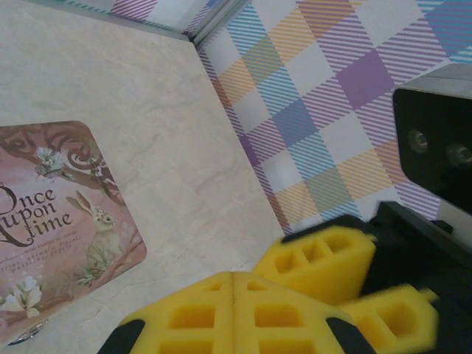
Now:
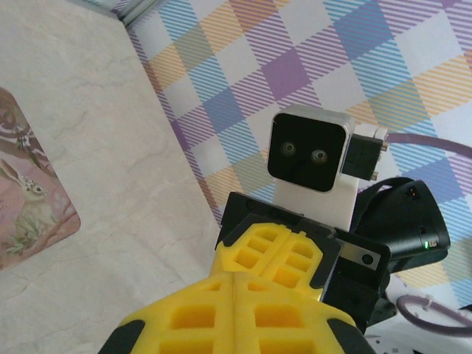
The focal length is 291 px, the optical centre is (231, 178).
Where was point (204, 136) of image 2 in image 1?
[274, 150]
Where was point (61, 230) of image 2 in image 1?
[128, 260]
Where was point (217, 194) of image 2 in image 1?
[289, 211]
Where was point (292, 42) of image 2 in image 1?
[372, 43]
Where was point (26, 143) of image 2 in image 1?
[99, 173]
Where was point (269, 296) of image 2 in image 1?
on the gripper
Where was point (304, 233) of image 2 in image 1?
moved
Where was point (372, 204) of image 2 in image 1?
moved
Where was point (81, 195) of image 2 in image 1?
[151, 218]
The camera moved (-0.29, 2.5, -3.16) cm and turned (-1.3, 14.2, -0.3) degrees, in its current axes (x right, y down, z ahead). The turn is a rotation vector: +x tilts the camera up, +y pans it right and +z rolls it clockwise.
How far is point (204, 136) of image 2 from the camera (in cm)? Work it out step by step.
Match in image 1: (274, 150)
Lens distortion: small
Corrected for the turn = (274, 150) rotated by (1.3, -14.2, 0.3) degrees = (202, 144)
Disparity in y = 144 − 136 = 8 px, too small to triangulate
Estimated depth ≈ 77.5 cm
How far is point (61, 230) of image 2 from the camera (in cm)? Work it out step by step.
Match in image 1: (128, 260)
Lens distortion: small
Corrected for the turn = (128, 260) rotated by (1.3, -14.2, 0.3) degrees = (38, 262)
Disparity in y = 262 − 230 = 32 px
Pixels from centre = 262 − 178 = 84 px
Depth = (focal length × move down − pixels from centre × move ahead) / disparity = (291 × 2.5 − 84 × (-3.16)) / 32 = (727.5 − (-265.44)) / 32 = 992.94 / 32 = 31.0 cm
